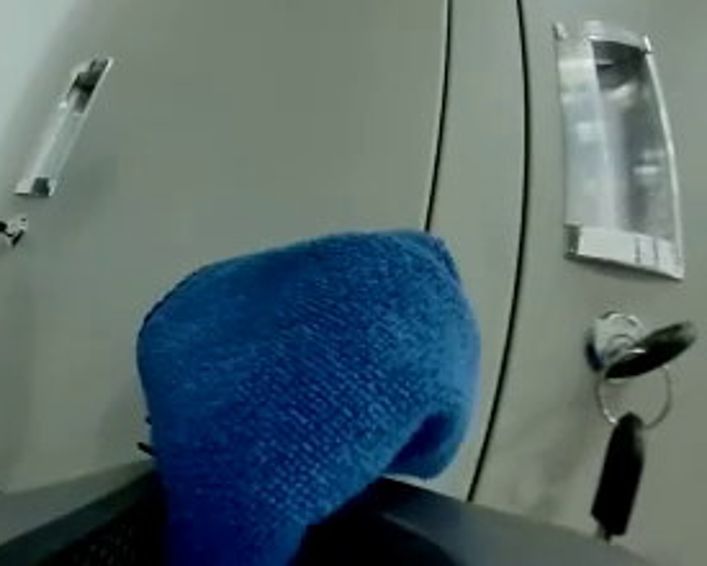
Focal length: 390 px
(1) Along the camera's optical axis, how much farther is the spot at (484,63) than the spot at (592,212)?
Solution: 22 mm
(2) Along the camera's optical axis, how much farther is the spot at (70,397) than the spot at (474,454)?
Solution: 25 mm
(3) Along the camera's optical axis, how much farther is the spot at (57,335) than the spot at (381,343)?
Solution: 78 mm
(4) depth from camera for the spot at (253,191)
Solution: 151 mm
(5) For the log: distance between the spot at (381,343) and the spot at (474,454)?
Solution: 67 mm
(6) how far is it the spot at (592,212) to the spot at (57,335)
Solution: 226 mm
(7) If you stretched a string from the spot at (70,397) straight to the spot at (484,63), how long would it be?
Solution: 229 mm
